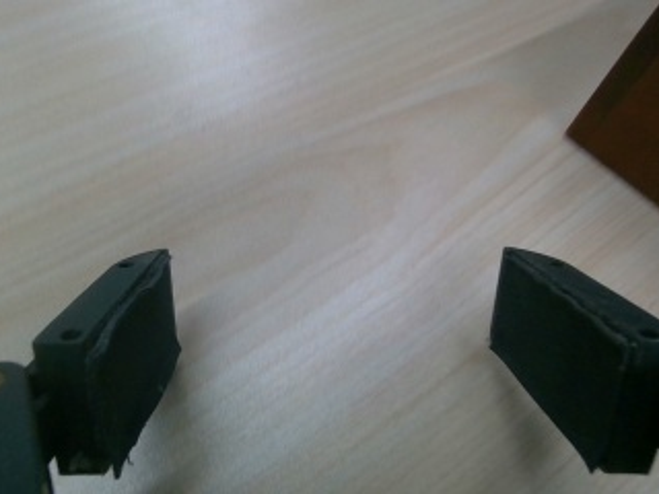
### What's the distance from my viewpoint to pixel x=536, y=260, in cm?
That's 8.8 centimeters.

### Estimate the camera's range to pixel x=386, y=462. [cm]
Roughly 10.0 centimeters from the viewpoint.

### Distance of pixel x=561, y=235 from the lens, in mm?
Close to 133 millimeters.

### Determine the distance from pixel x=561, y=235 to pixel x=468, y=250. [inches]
Best guess: 1.1 inches.

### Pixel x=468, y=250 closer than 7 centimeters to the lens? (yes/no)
No.

